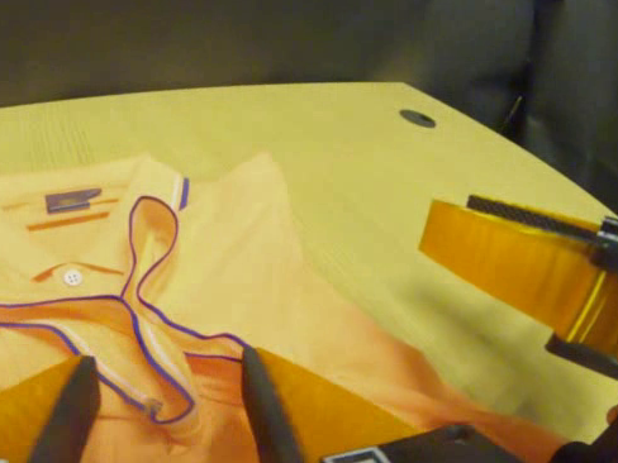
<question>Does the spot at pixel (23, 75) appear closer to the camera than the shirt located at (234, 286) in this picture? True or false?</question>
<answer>False.</answer>
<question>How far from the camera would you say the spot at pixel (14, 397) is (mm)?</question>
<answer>89 millimetres.</answer>
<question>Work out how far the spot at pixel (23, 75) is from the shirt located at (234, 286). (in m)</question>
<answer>0.375 metres.</answer>
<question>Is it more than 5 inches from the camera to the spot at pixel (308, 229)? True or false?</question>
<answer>True.</answer>
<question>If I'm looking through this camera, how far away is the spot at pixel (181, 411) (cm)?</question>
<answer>14.7 centimetres.</answer>
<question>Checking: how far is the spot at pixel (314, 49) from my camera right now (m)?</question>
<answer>0.549 metres.</answer>
